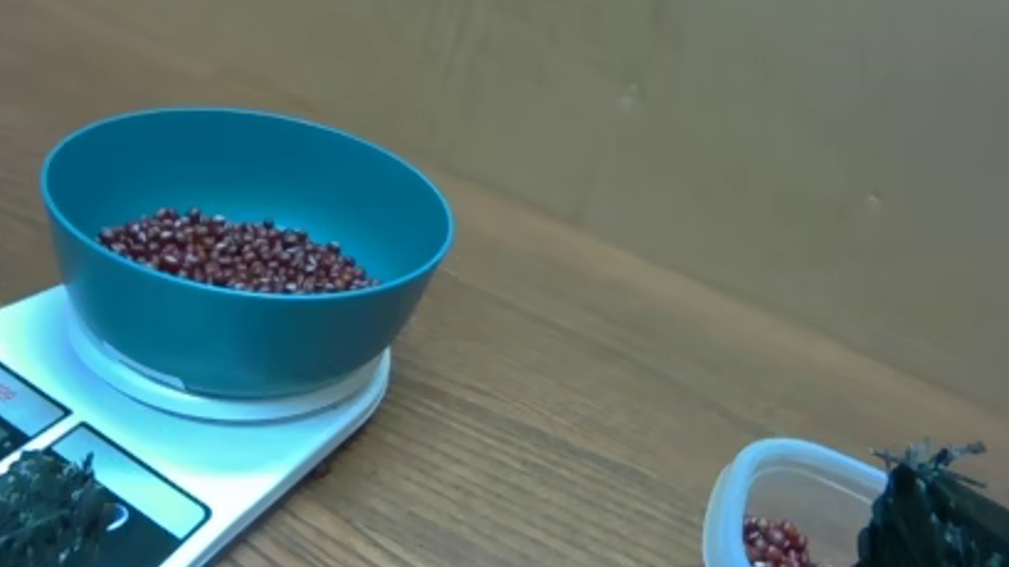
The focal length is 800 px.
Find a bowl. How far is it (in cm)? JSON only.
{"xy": [247, 163], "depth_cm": 41.2}
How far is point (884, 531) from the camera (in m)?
0.09
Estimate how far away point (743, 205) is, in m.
0.61
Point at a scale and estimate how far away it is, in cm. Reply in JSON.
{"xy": [13, 385], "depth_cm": 31.3}
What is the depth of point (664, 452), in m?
0.42
